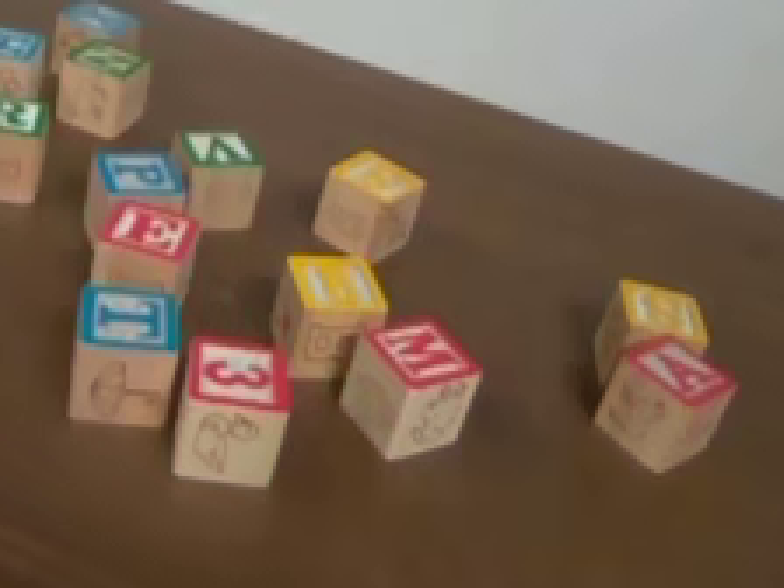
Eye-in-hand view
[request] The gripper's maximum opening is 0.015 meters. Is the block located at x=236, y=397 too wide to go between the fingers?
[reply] yes
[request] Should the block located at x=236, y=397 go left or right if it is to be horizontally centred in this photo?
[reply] right
